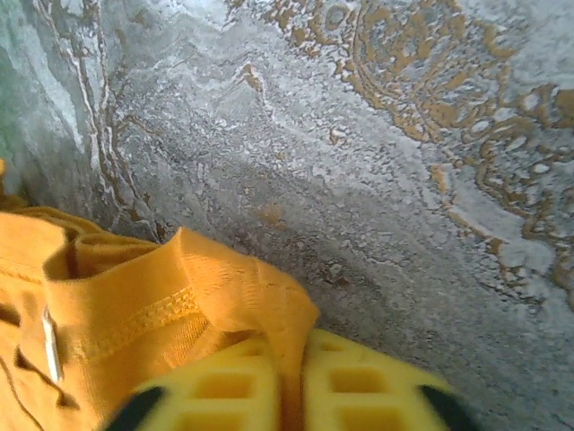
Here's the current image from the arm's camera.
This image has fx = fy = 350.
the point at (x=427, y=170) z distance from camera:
77mm
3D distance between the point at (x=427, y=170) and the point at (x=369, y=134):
16mm
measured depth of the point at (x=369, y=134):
83mm
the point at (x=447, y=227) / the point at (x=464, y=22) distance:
42mm
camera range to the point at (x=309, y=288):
96mm
